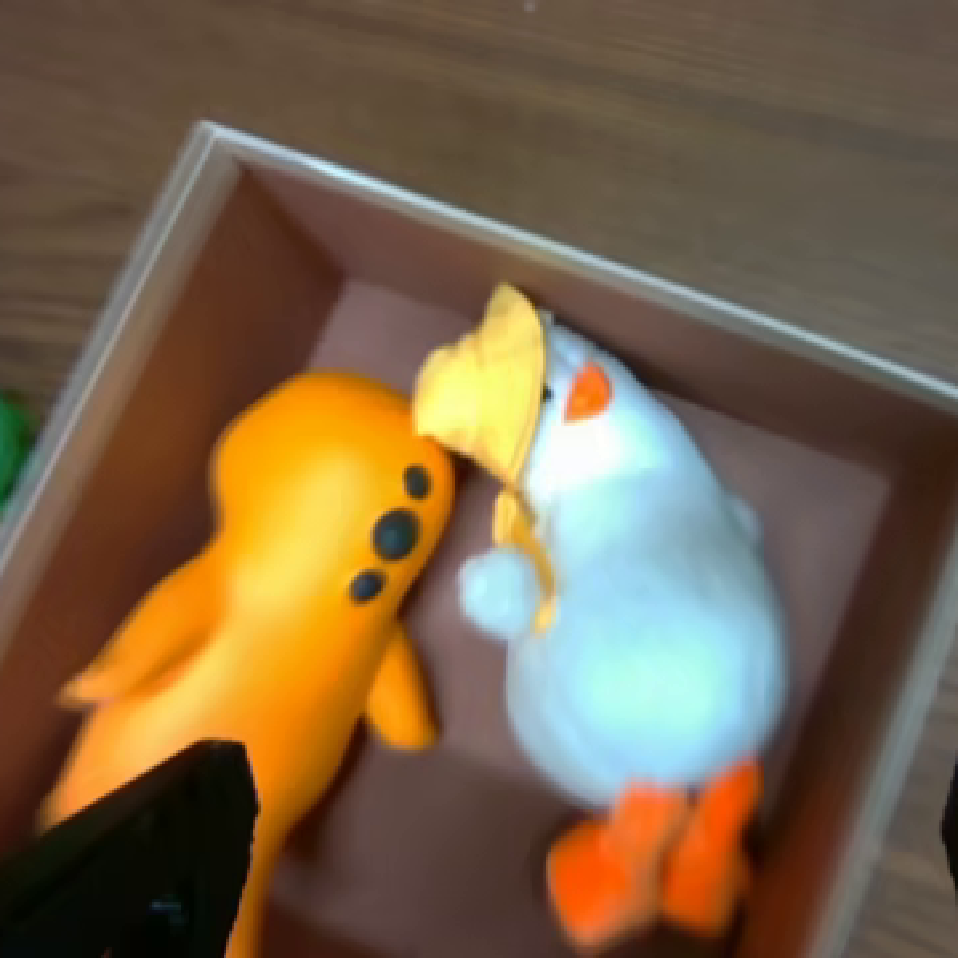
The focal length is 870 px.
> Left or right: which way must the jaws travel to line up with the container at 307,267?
The answer is left.
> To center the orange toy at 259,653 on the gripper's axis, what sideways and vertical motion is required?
You'd move 8 cm left and 6 cm down.
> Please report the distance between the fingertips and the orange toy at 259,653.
14 cm in a straight line.
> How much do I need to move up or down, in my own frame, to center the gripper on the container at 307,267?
Move 2 cm up.
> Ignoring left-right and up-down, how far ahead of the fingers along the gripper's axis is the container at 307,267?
Around 19 cm to go.
